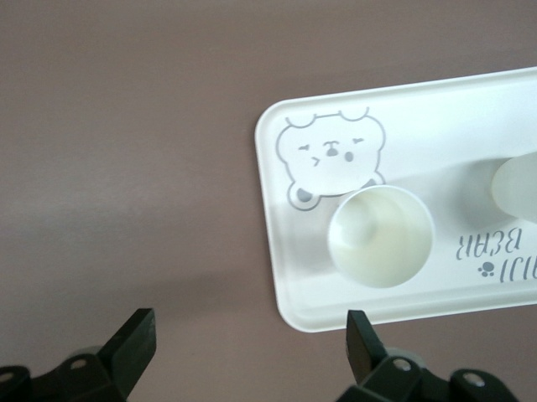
Question: Along the gripper's pointing direction, how far is the fingertip plane from the tray at (419,126)?
Options: 11 cm | 6 cm | 15 cm | 8 cm
Answer: 15 cm

Question: vertical distance from gripper axis to the tray at (419,126) (tool frame)?
Options: 12 cm down | 12 cm up
Answer: 12 cm up

Question: How far left or right should I steer the arm to line up with the tray at (419,126)?
Options: 15 cm right | 15 cm left
Answer: 15 cm right

